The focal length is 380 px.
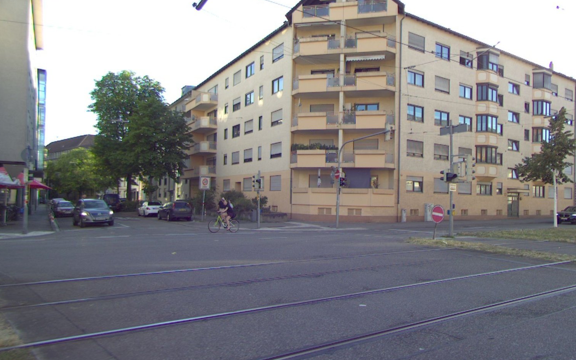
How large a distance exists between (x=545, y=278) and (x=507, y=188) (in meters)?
34.0

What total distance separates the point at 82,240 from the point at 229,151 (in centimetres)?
2849

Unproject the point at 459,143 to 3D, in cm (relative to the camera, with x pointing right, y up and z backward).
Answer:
(1538, 316, -3333)

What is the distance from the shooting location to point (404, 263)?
8320 mm

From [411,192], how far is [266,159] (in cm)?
1289

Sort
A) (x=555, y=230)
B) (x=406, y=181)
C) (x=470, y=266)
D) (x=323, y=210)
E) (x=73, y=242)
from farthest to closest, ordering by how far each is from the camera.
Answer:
(x=406, y=181) → (x=323, y=210) → (x=555, y=230) → (x=73, y=242) → (x=470, y=266)

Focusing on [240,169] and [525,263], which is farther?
[240,169]

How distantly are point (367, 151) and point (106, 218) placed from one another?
17.9 m

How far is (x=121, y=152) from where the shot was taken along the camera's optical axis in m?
40.9

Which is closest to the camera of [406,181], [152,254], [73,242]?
[152,254]

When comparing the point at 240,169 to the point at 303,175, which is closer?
the point at 303,175

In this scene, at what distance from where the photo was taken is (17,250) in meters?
10.5

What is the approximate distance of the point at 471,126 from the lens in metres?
34.3

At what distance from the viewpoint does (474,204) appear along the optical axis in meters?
34.2

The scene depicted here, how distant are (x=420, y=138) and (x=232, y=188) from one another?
1717cm

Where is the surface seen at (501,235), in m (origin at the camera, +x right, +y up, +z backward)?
(9.20, -2.28, -15.87)

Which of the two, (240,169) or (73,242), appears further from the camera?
(240,169)

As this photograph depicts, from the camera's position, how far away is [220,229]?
63.6ft

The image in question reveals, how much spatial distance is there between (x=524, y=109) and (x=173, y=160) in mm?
39079

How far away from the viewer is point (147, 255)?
927 centimetres

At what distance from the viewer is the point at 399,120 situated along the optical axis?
29406mm

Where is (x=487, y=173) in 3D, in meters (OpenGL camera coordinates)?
(18.36, 0.55, -34.21)

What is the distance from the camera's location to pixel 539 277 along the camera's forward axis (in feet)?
22.9
